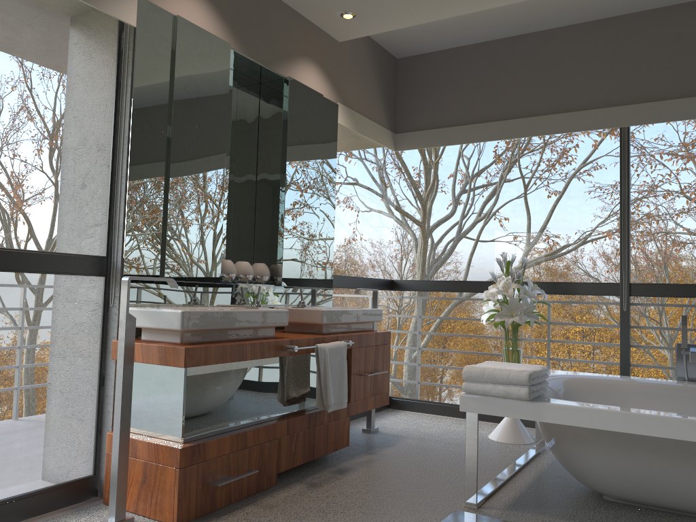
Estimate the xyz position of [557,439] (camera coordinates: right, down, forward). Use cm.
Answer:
(99, 87, 285)

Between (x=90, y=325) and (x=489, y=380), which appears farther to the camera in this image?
(x=90, y=325)

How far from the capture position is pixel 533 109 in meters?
4.59

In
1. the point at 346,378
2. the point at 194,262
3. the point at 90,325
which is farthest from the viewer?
the point at 90,325

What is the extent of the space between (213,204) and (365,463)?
166cm

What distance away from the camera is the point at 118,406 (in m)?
2.40

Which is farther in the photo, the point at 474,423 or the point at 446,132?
the point at 446,132

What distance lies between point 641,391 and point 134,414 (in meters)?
2.70

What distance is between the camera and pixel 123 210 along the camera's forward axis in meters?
2.76

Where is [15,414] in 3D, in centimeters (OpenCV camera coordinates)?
(-372, 178, 675)

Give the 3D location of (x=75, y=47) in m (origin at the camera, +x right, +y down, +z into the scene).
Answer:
(-3.19, -2.43, 7.05)

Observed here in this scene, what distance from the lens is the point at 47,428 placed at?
19.0 ft

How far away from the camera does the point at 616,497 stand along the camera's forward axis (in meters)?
2.81

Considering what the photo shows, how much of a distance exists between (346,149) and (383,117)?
4845 mm

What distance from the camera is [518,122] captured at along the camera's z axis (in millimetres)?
4629

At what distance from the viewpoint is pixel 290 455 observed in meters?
3.04

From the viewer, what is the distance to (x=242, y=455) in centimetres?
273

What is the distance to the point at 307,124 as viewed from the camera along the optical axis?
3.99 metres

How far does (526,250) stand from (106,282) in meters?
14.9

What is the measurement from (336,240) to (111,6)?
4029 millimetres

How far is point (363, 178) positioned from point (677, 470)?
16.3 ft

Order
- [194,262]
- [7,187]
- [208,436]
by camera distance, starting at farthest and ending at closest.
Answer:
[7,187], [194,262], [208,436]
